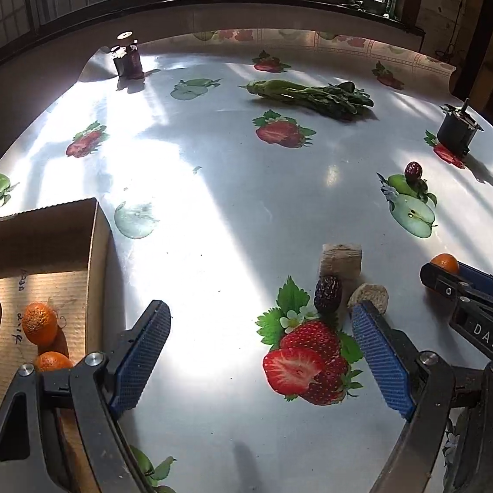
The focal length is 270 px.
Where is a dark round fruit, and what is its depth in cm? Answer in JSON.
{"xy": [329, 287], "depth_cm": 17.7}
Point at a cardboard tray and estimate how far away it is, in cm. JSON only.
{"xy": [46, 255], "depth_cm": 18.6}
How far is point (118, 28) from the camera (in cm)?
81.5
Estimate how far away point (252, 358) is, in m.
0.160
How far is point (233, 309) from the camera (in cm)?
18.0
